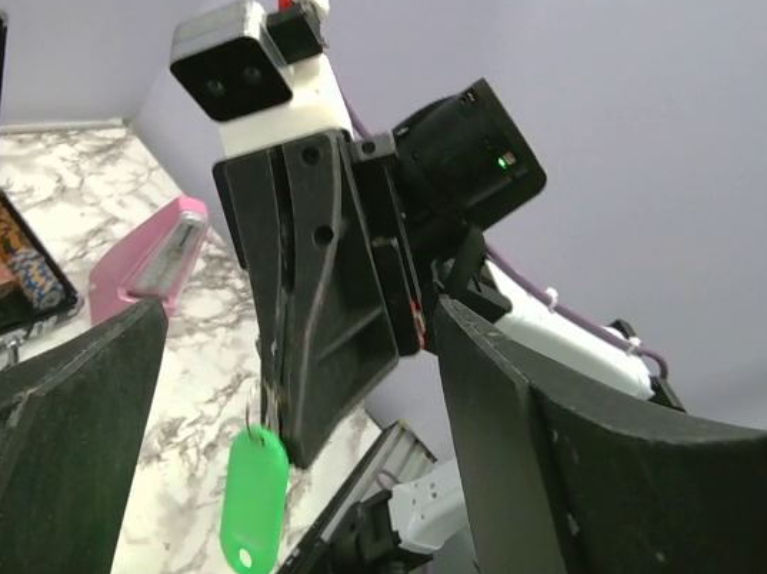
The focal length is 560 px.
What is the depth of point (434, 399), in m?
0.929
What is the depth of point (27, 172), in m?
0.804
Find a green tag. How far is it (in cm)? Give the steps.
Location: (259, 464)
Edges: (225, 498), (284, 505)
Size in the image = sqrt((284 - 225)^2 + (505 - 498)^2) = 59 px
True size: about 1.8 cm
Distance = focal length * true size / size in the image = 560 * 1.8 / 59 = 17.1 cm
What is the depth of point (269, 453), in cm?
17.0
